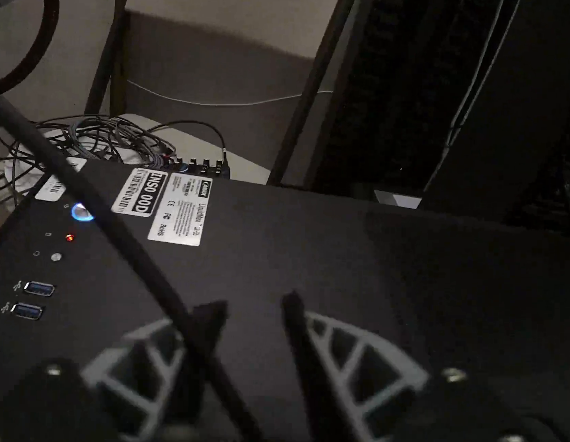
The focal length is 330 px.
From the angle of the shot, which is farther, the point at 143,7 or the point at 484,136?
the point at 143,7

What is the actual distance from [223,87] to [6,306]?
3.217ft

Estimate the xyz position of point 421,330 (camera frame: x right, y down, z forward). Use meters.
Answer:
(0.077, 0.060, 0.183)

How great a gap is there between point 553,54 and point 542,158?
0.313 ft

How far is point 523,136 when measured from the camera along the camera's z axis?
0.30 metres

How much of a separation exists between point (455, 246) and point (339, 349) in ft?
0.56

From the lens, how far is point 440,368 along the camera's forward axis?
16.6 centimetres

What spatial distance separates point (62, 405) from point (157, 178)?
174 millimetres

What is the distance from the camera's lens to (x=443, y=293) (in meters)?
0.21

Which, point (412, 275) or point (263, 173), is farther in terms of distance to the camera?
point (263, 173)

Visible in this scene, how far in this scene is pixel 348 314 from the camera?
0.18m

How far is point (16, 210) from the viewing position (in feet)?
0.57

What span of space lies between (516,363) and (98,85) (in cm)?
82.4

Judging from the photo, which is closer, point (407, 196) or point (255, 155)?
point (407, 196)

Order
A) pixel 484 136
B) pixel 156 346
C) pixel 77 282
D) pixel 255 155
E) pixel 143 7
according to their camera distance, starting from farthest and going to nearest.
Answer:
1. pixel 255 155
2. pixel 143 7
3. pixel 484 136
4. pixel 77 282
5. pixel 156 346

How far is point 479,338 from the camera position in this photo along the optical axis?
0.19 meters

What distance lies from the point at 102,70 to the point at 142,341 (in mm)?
756

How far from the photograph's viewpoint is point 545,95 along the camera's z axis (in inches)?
10.80

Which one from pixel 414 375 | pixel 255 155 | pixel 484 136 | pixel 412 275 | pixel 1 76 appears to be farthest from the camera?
pixel 255 155

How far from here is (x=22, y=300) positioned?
0.14 meters

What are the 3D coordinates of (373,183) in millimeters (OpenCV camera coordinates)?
(285, -123, 1075)

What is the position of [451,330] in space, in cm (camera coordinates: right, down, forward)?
(9.7, 6.3, 18.8)

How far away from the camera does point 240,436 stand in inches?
4.79
